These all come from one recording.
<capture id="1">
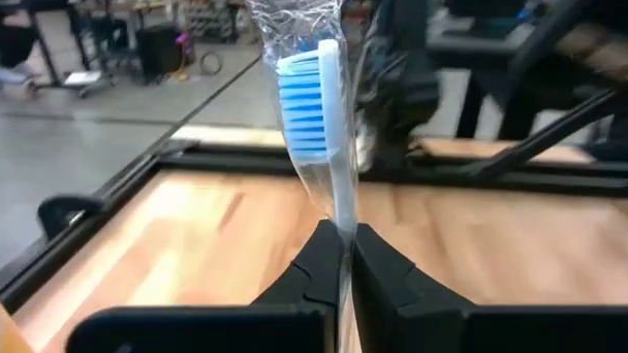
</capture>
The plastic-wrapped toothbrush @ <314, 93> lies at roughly 94 millimetres from the camera.
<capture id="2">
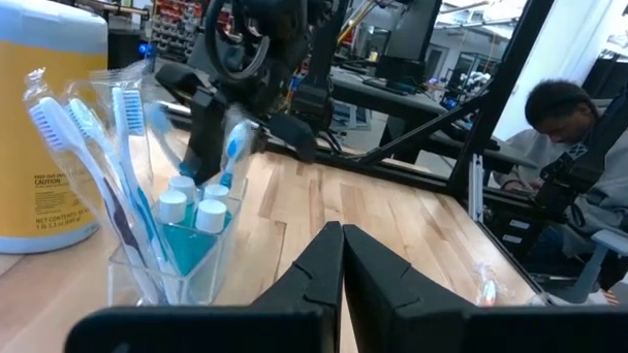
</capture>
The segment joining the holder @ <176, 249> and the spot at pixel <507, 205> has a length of 750 millimetres.
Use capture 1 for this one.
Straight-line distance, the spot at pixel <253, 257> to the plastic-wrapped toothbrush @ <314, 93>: 303 millimetres.
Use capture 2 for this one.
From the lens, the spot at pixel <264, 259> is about 383 millimetres away.
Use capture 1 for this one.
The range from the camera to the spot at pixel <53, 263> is 340 millimetres.
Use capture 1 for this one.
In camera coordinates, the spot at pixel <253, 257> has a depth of 367 millimetres.
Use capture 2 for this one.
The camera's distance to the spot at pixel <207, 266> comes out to 265 millimetres.
